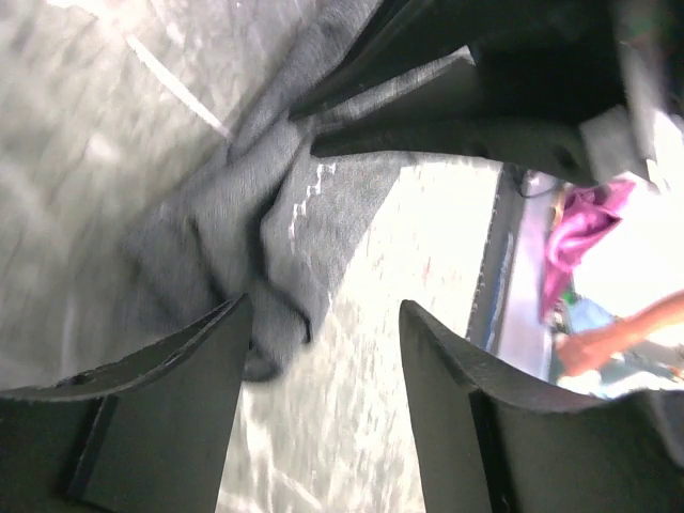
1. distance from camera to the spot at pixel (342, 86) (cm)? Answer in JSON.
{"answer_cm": 14.8}
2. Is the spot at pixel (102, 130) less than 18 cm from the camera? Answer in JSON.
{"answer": true}
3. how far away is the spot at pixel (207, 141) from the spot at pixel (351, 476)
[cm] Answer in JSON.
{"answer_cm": 22.4}
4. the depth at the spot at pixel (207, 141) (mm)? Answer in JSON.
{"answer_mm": 168}
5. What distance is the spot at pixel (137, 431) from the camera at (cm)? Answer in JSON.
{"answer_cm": 7.0}
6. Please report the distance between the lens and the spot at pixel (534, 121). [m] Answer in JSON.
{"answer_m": 0.112}
